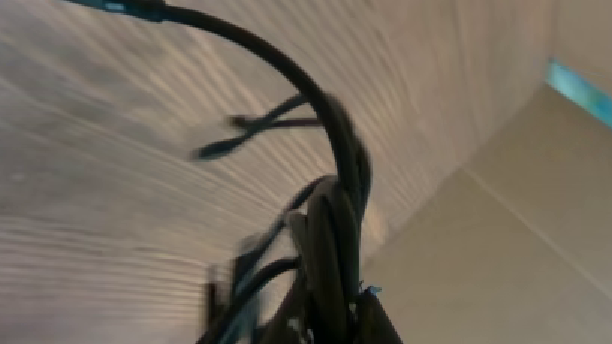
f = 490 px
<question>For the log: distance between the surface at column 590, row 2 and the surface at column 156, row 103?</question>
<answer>54.7 cm.</answer>
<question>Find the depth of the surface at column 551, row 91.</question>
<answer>81.4 cm.</answer>
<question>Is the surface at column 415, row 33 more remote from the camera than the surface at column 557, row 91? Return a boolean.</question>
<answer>False</answer>
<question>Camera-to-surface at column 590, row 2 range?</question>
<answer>57.7 cm.</answer>
